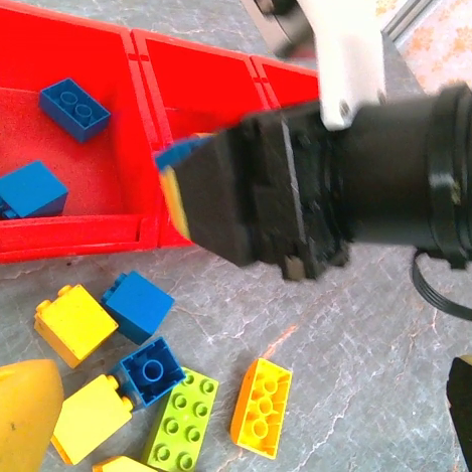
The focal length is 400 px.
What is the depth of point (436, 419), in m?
0.399
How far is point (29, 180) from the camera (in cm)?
27.2
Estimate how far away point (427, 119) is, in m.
0.128
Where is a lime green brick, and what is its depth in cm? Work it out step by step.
Position in the image: (180, 431)
Edge pixels: (161, 415), (205, 428)
Span in pixels = sqrt((205 - 161)^2 + (428 - 415)^2) = 46 px
Actual span: about 3.2 cm
Depth = focal length * actual span / span in pixels = 400 * 3.2 / 46 = 27.8 cm
